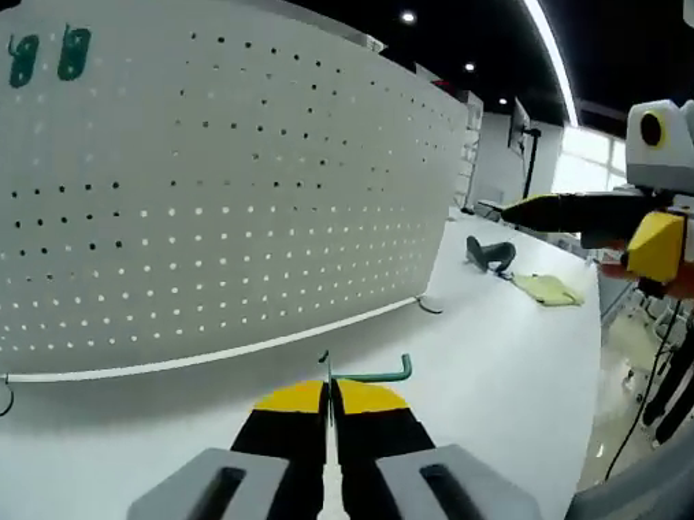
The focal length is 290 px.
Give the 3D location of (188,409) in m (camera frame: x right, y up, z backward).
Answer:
(-0.153, -0.152, -0.227)

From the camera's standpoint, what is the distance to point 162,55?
150 millimetres

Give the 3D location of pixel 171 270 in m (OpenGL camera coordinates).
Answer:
(-0.163, -0.011, -0.235)

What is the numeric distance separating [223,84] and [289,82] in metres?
0.07

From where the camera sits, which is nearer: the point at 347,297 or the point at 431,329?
the point at 347,297

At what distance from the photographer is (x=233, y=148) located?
229mm

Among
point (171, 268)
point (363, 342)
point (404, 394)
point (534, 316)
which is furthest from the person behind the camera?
point (534, 316)

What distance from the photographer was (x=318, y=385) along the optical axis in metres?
0.10

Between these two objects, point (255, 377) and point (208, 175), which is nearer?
point (208, 175)

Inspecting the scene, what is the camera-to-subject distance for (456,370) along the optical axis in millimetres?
369

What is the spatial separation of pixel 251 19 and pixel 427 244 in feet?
1.42

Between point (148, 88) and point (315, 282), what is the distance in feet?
0.93

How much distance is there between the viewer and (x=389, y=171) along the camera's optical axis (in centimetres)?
36.6

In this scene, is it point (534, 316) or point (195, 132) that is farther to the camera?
point (534, 316)

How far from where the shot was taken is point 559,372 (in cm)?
36.9

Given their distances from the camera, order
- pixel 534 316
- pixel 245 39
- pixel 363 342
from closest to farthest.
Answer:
pixel 245 39 → pixel 363 342 → pixel 534 316

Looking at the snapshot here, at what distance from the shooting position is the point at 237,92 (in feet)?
0.68

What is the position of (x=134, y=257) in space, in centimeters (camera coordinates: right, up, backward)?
(-18.7, -0.1, -20.6)

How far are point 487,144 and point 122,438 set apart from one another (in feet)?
20.03

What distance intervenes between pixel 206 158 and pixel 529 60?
4596 mm

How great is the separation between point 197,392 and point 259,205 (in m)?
0.21

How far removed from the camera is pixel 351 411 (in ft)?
0.26

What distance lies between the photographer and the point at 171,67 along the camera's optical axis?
0.16 metres
